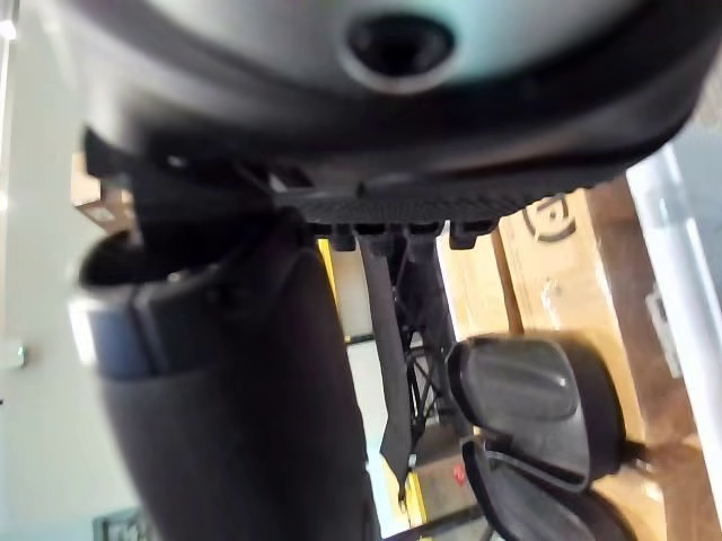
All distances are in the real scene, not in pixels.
range the point at [583, 210] to the point at [273, 380] = 35.0cm
the point at [273, 380] depth (from camera) = 5.9cm
the point at [583, 210] range from camera = 32.0cm
depth at the point at [572, 432] = 33.6cm
the point at [703, 253] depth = 23.8cm
